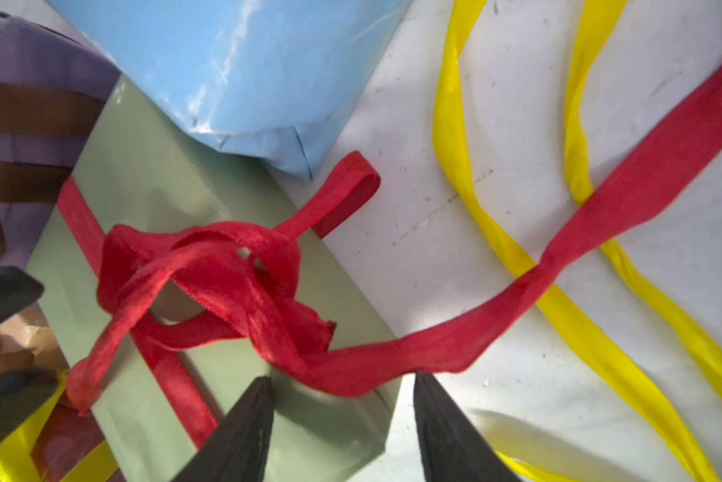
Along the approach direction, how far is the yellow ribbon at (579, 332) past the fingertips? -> ~2.1 cm
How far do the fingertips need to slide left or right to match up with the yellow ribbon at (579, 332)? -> 9.8 cm right
